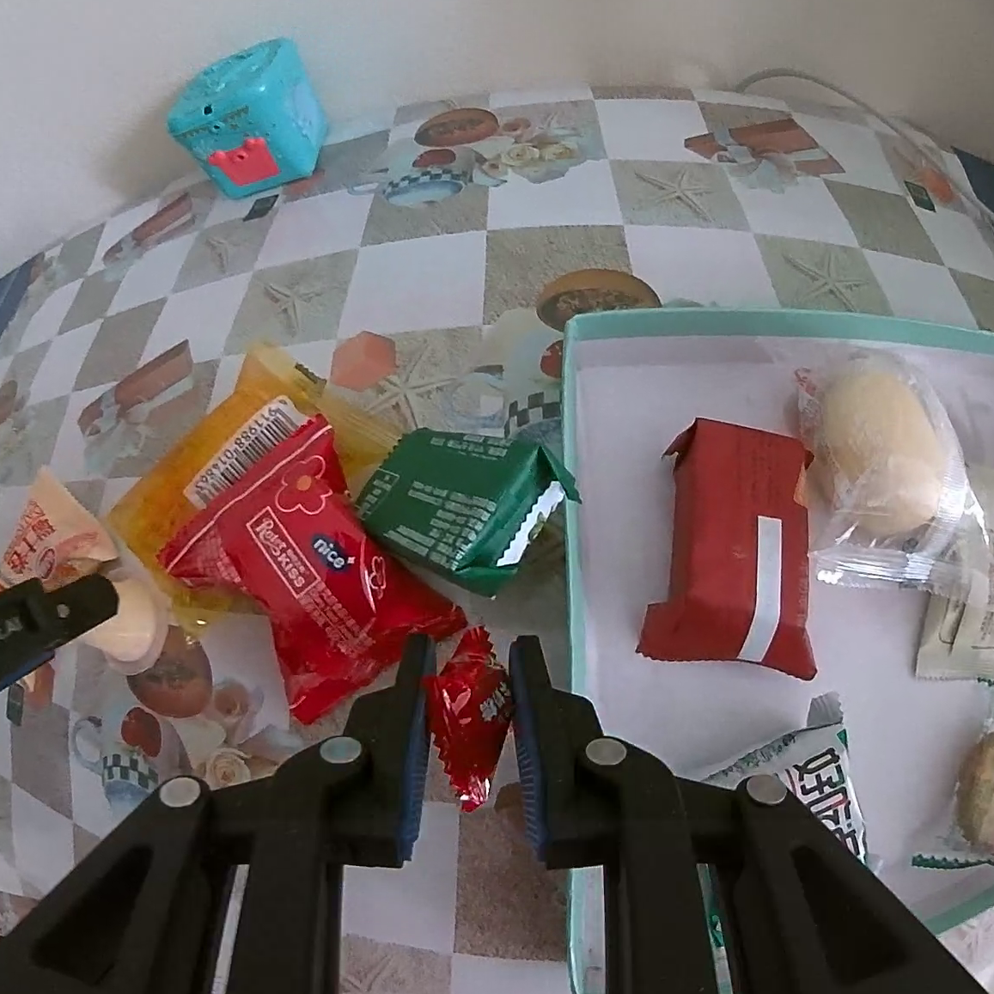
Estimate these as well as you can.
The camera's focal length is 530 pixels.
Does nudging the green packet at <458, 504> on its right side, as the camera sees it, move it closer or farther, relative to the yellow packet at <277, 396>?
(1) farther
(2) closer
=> (2) closer
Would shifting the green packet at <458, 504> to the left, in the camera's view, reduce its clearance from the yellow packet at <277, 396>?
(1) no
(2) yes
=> (2) yes
